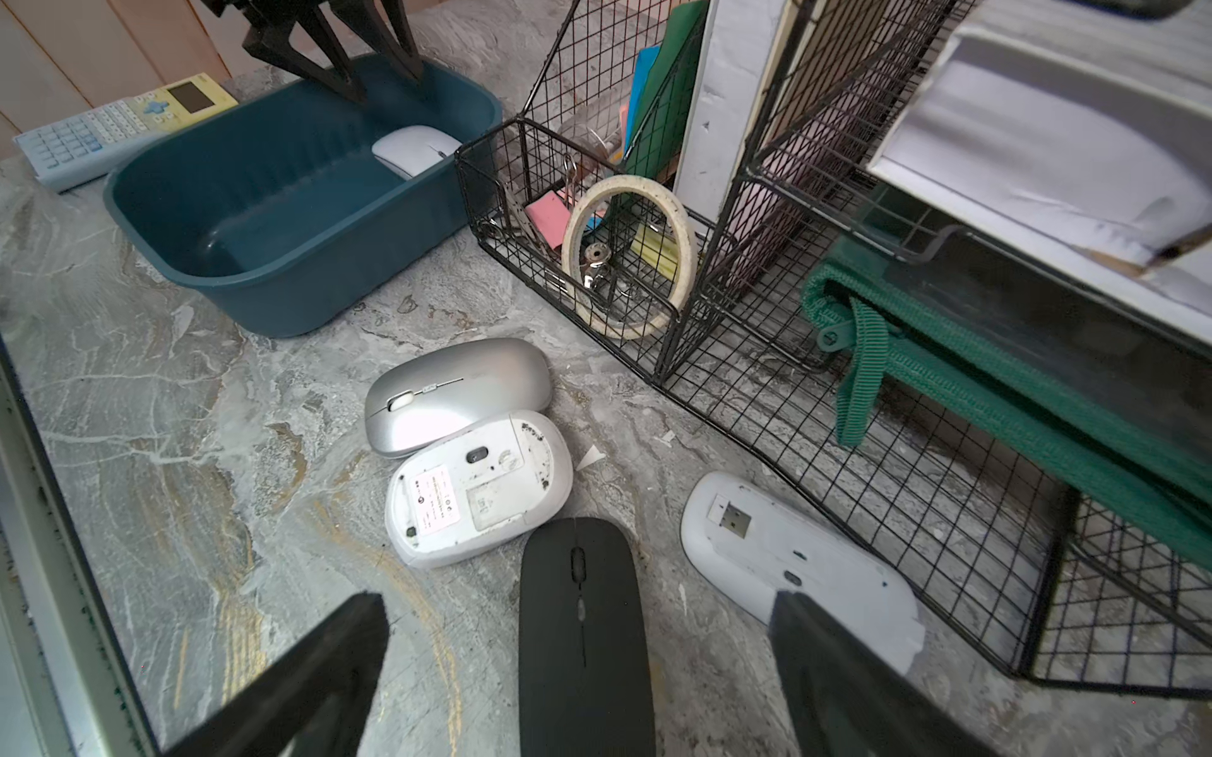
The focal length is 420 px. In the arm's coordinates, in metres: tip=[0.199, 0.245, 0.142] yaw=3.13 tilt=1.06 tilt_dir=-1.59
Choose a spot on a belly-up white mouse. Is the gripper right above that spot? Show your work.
Belly-up white mouse: pixel (478, 489)
Where the gripper would land: (582, 648)
Gap right in the image ~ -0.054 m
Gap up in the image ~ 0.063 m
Image right, in the arm's axes = (cos(yaw), sin(yaw)) = (cos(3.13), sin(3.13)) = (-1.000, 0.012)
Image up, in the arm's axes = (-sin(yaw), cos(yaw)) = (-0.012, -1.000)
Move = gap right * image right + gap up * image up = -0.054 * (-1.000, 0.012) + 0.063 * (-0.012, -1.000) = (0.053, -0.064) m
Goal = tip + move = (0.199, 0.245) + (0.053, -0.064) = (0.252, 0.181) m
Distance to move = sqrt(0.053**2 + (-0.064)**2) = 0.083 m
Lined up (within 0.02 m)? 0.083 >= 0.02, so no
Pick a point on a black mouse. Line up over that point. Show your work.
Black mouse: pixel (582, 657)
Where the gripper would land: (582, 648)
Gap right in the image ~ 0.000 m
Gap up in the image ~ -0.002 m
Image right, in the arm's axes = (cos(yaw), sin(yaw)) = (cos(3.13), sin(3.13)) = (-1.000, 0.012)
Image up, in the arm's axes = (-sin(yaw), cos(yaw)) = (-0.012, -1.000)
Move = gap right * image right + gap up * image up = 0.000 * (-1.000, 0.012) + (-0.002) * (-0.012, -1.000) = (0.000, 0.002) m
Goal = tip + move = (0.199, 0.245) + (0.000, 0.002) = (0.199, 0.247) m
Distance to move = sqrt(0.000**2 + 0.002**2) = 0.002 m
Lined up already (within 0.02 m)? 0.002 < 0.02, so yes
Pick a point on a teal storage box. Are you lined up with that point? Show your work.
Teal storage box: pixel (275, 275)
Where the gripper would land: (582, 648)
Gap right in the image ~ -0.180 m
Gap up in the image ~ 0.167 m
Image right, in the arm's axes = (cos(yaw), sin(yaw)) = (cos(3.13), sin(3.13)) = (-1.000, 0.012)
Image up, in the arm's axes = (-sin(yaw), cos(yaw)) = (-0.012, -1.000)
Move = gap right * image right + gap up * image up = -0.180 * (-1.000, 0.012) + 0.167 * (-0.012, -1.000) = (0.178, -0.169) m
Goal = tip + move = (0.199, 0.245) + (0.178, -0.169) = (0.377, 0.076) m
Distance to move = sqrt(0.178**2 + (-0.169)**2) = 0.245 m
Lined up (within 0.02 m)? 0.245 >= 0.02, so no
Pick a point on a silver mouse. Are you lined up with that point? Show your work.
Silver mouse: pixel (459, 393)
Where the gripper would land: (582, 648)
Gap right in the image ~ -0.073 m
Gap up in the image ~ 0.118 m
Image right, in the arm's axes = (cos(yaw), sin(yaw)) = (cos(3.13), sin(3.13)) = (-1.000, 0.012)
Image up, in the arm's axes = (-sin(yaw), cos(yaw)) = (-0.012, -1.000)
Move = gap right * image right + gap up * image up = -0.073 * (-1.000, 0.012) + 0.118 * (-0.012, -1.000) = (0.072, -0.119) m
Goal = tip + move = (0.199, 0.245) + (0.072, -0.119) = (0.271, 0.126) m
Distance to move = sqrt(0.072**2 + (-0.119)**2) = 0.139 m
Lined up (within 0.02 m)? 0.139 >= 0.02, so no
